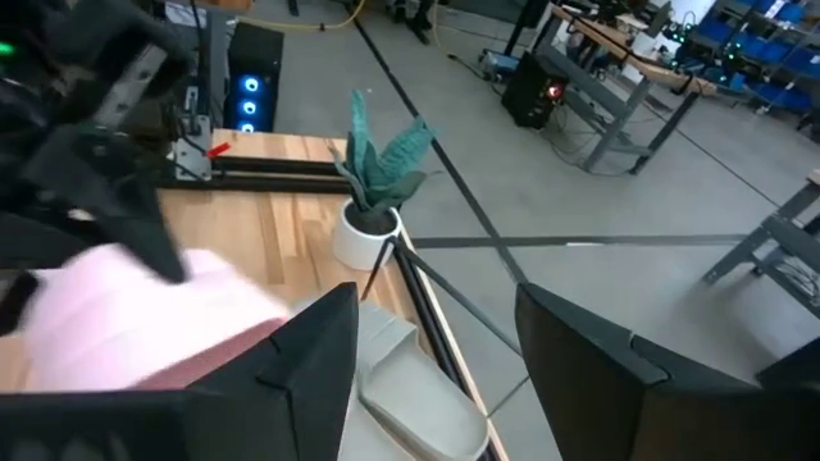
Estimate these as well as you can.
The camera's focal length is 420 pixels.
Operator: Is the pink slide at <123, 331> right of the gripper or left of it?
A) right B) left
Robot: B)
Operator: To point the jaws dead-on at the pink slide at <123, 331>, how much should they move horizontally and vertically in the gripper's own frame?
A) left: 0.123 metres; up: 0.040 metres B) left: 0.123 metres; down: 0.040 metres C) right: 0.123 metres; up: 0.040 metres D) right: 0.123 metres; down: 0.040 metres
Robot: B)
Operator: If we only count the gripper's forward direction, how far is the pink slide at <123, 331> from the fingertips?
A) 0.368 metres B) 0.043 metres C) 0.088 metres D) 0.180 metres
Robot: B)
